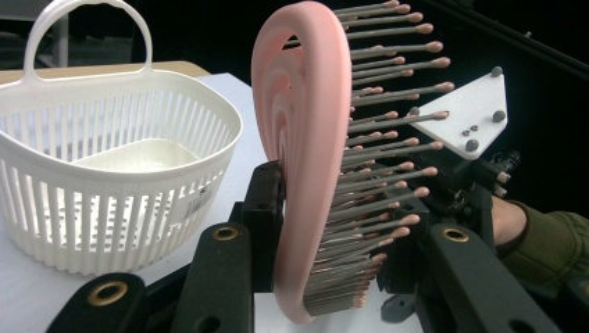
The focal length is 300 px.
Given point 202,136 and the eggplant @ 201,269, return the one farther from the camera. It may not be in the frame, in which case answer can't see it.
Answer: can't see it
How far is point 368,293 from me, looking through this camera? Report lengths in cm.
Answer: 30 cm
Quick one: depth of the pink hairbrush @ 306,172? Report lengths in cm. It may not be in the frame, in which case answer can't see it.
Answer: 6 cm
